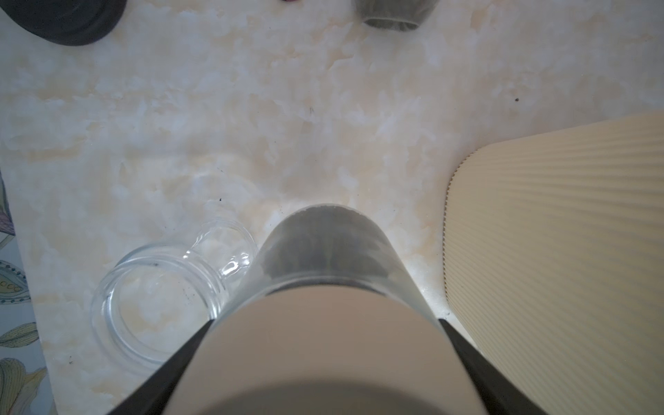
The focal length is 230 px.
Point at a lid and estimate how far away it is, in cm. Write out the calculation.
Pixel: (167, 288)
Edge pixels: (101, 346), (241, 226)
Size in the image = √((241 − 101)² + (346 − 226)²) = 184 px
Actual size ≈ 20.6 cm
Depth = focal length × actual size / size in the image = 230 × 20.6 / 184 = 25.8 cm
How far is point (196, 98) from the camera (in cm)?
22.3
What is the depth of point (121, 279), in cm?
24.7
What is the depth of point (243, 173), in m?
0.235
